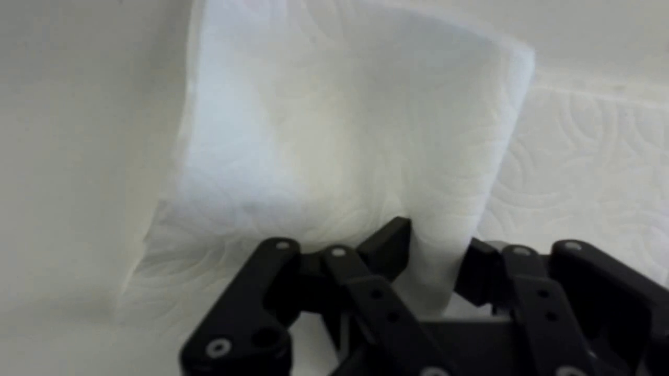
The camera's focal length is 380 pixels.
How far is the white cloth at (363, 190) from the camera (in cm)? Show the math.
True size ≈ 11.1 cm
Endpoints: (186, 141), (478, 223)
Size in the image = sqrt((478 - 186)^2 + (223 - 141)^2) = 303 px
Depth = focal length * true size / size in the image = 380 * 11.1 / 303 = 13.9 cm
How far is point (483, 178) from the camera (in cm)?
13.9
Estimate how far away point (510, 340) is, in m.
0.089
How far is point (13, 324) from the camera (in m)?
0.168
